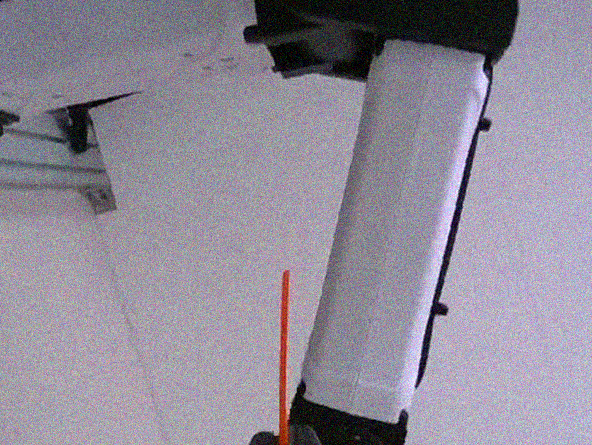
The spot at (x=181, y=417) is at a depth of 82.2 cm.
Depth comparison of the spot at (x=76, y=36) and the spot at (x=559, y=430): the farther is the spot at (x=559, y=430).
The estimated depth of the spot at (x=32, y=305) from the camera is 60.6 cm.
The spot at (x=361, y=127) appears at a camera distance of 25.9 cm.
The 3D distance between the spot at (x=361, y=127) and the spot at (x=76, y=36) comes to 15.6 cm.
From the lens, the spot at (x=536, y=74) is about 74.1 cm away.
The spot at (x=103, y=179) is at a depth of 80.2 cm.
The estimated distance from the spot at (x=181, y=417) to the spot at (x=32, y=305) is 33.2 cm.
